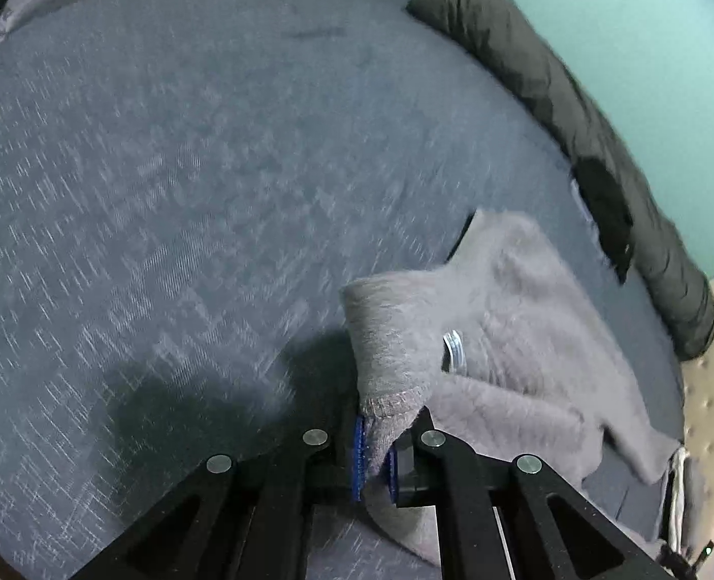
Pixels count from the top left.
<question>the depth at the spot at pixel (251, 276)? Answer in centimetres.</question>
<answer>17.4</answer>
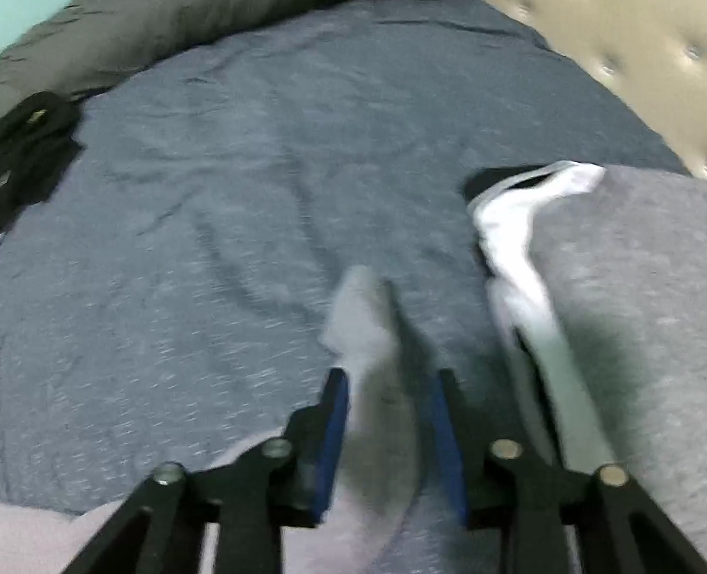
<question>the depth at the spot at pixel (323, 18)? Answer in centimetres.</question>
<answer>52.8</answer>
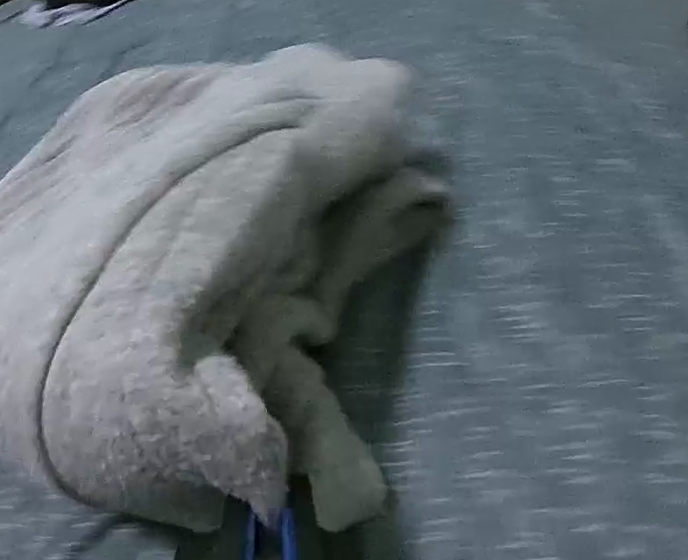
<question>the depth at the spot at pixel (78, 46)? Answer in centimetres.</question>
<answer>54.3</answer>
